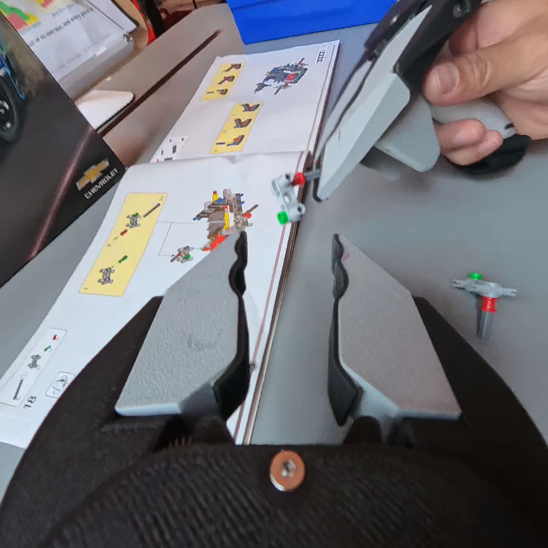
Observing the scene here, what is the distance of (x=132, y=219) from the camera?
11.27 inches

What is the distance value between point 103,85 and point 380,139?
0.609m

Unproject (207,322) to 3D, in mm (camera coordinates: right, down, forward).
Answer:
(-18, 13, 85)

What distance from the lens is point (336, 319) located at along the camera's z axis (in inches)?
3.39

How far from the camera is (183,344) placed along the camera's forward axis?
0.260 feet

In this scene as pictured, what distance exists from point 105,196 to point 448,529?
384 millimetres

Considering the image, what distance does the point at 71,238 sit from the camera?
310 millimetres

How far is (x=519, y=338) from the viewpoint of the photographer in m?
0.156

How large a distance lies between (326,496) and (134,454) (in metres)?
0.036

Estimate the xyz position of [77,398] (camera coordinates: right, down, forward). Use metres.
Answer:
(-0.042, 0.027, 0.068)

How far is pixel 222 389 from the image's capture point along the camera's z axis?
0.071 metres

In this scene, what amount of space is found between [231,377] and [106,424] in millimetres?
26

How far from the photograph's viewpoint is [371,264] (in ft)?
0.349

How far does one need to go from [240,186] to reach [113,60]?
29.9 centimetres

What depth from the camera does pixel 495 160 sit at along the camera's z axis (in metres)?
0.199

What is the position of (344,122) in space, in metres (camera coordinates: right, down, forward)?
(0.036, -0.078, 0.147)

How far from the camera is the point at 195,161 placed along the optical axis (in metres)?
0.301

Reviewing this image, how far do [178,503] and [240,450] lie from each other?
0.037 ft
